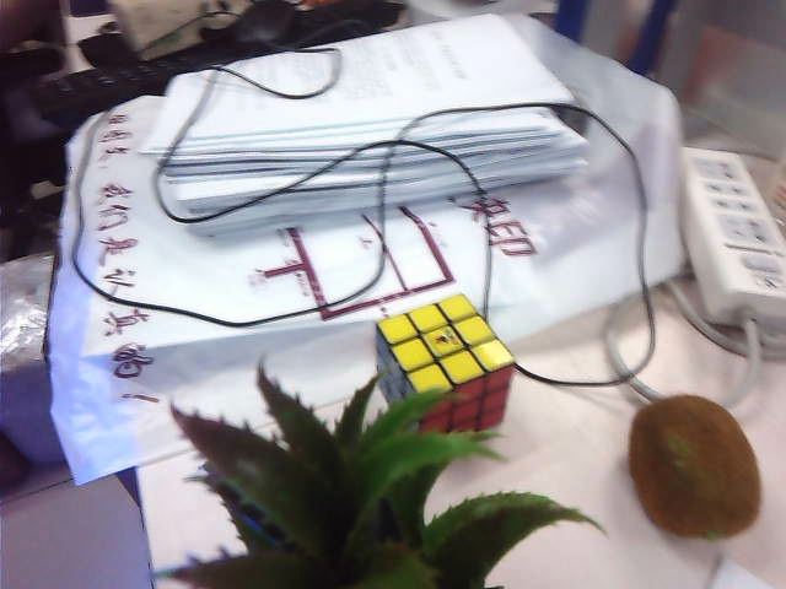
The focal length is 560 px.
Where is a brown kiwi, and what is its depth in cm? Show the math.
Position in the image: (694, 466)
Edges: (634, 488), (751, 449)
Size in the image = sqrt((751 - 634)**2 + (488 - 449)**2) = 123 px
Physical size ~ 5.8 cm
Depth = focal length * physical size / size in the image = 560 * 5.8 / 123 = 26.4 cm
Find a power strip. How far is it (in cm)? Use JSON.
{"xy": [743, 234], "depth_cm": 39.1}
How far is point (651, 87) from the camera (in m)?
0.451
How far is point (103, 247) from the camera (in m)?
0.392
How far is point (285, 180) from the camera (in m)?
0.395
